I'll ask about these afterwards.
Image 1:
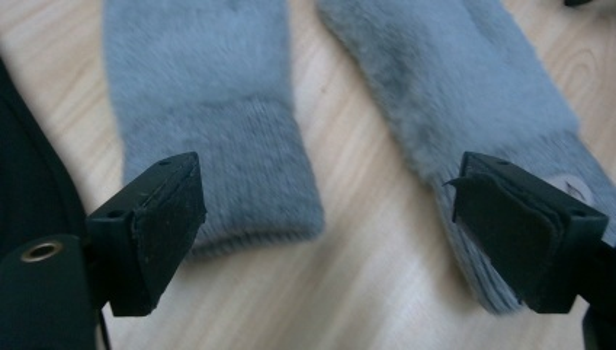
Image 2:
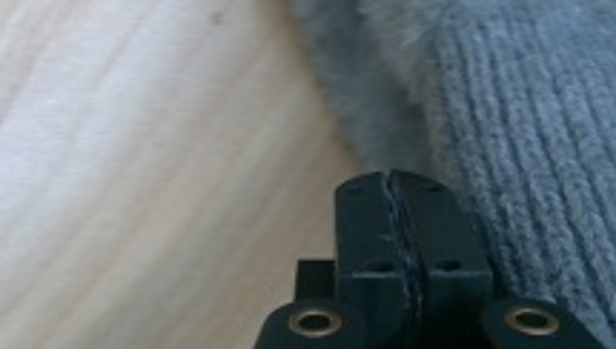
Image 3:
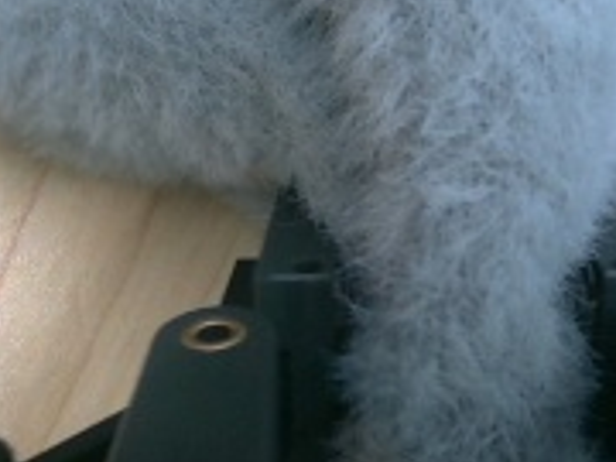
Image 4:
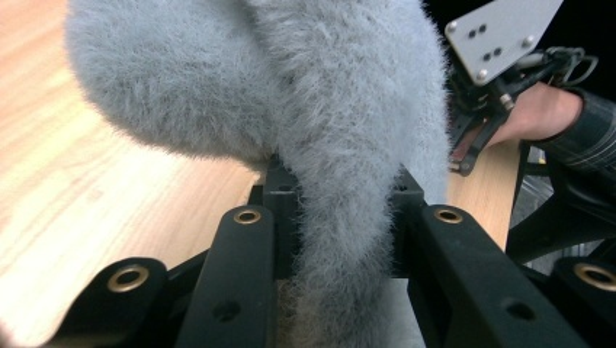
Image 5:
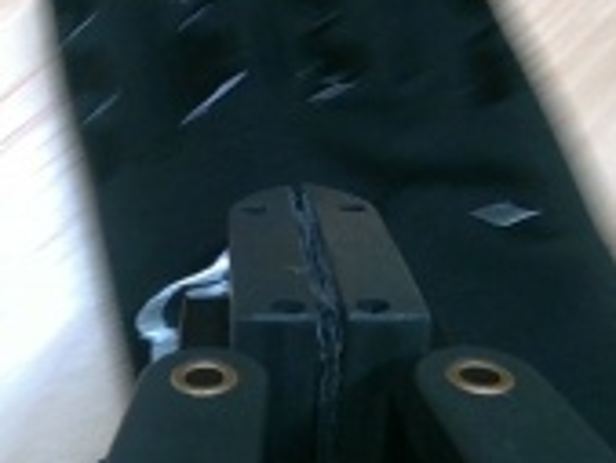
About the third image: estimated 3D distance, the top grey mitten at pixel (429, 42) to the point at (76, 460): 5.6 cm
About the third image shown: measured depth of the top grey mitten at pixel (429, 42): 8.4 cm
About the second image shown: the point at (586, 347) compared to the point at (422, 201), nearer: The point at (586, 347)
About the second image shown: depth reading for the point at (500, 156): 10.7 cm
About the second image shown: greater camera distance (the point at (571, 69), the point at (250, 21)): The point at (250, 21)
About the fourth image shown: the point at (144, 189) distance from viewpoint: 23.6 cm
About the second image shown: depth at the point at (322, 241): 15.8 cm
